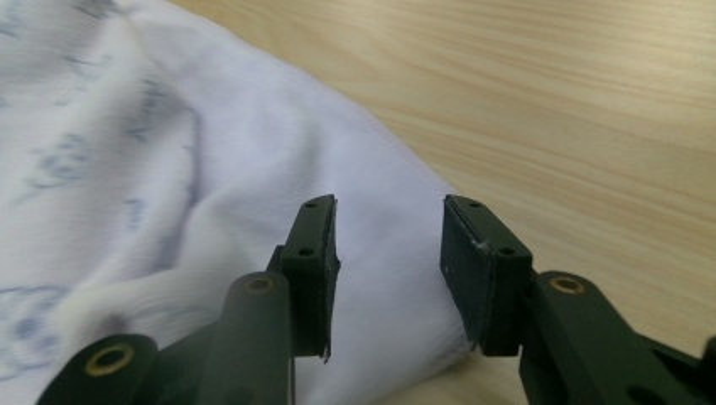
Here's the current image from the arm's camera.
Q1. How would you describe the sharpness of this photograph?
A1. Somewhat soft and blurry

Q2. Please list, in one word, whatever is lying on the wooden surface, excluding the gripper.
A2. Cloth

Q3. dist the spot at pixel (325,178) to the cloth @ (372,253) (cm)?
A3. 4.0 cm

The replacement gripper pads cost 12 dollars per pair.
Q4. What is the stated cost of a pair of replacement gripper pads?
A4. 12 dollars

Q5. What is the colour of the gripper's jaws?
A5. Black

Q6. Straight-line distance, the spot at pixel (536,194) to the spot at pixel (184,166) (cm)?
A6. 14.4 cm

